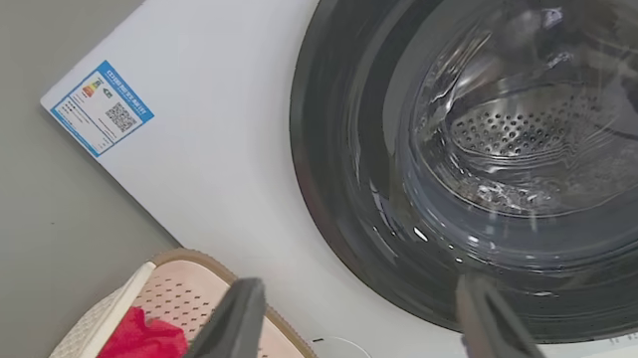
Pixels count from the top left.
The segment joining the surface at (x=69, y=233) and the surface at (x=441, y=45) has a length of 17.1 inches.
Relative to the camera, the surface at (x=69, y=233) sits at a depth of 21.7 inches.
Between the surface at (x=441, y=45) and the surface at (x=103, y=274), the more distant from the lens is the surface at (x=103, y=274).
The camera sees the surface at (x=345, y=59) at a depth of 16.4 inches.
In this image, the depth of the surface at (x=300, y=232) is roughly 22.2 inches.
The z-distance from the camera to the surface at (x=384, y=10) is 15.2 inches.
